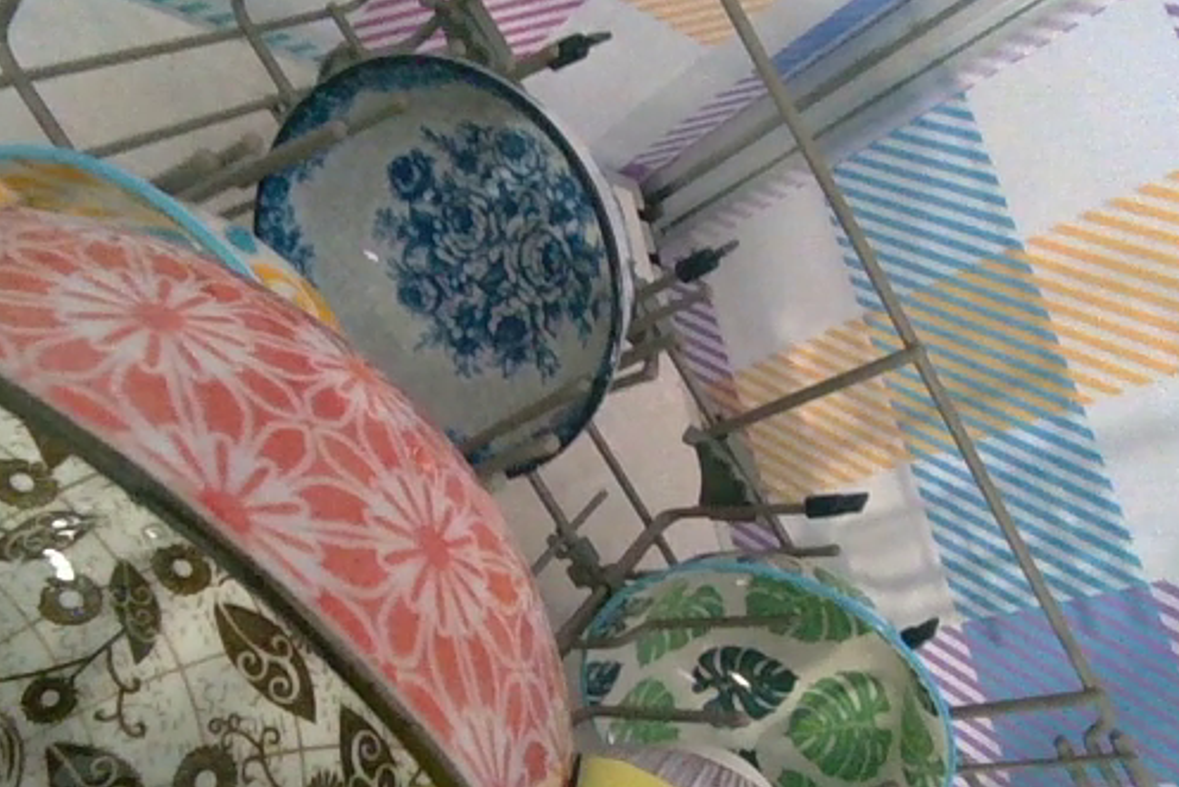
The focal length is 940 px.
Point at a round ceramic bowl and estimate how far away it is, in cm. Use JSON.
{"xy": [459, 231], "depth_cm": 29.2}
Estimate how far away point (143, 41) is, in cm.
33.3
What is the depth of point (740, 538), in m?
0.50
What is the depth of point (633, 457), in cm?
45.9
